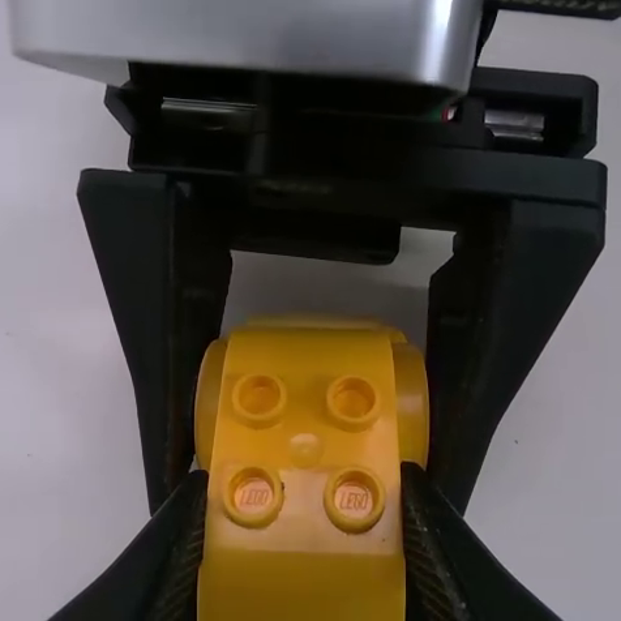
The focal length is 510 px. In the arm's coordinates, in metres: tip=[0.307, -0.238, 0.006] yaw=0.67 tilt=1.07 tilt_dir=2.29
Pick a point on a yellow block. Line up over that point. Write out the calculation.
Yellow block: at (308, 562)
Where the gripper would land: (302, 497)
Offset right in the image ~ 0.001 m
Offset up in the image ~ -0.013 m
Image right, in the arm's axes = (cos(yaw), sin(yaw)) = (cos(0.67), sin(0.67)) = (0.784, 0.621)
Image up, in the arm's axes = (-sin(yaw), cos(yaw)) = (-0.621, 0.784)
Move = offset right * image right + offset up * image up = 0.001 * (0.784, 0.621) + (-0.013) * (-0.621, 0.784) = (0.009, -0.010) m
Target = tip + move = (0.307, -0.238) + (0.009, -0.010) = (0.316, -0.248) m
Length of the move = sqrt(0.009**2 + (-0.010)**2) = 0.013 m
Lined up before moving (within 0.02 m)? 0.013 < 0.02, so yes
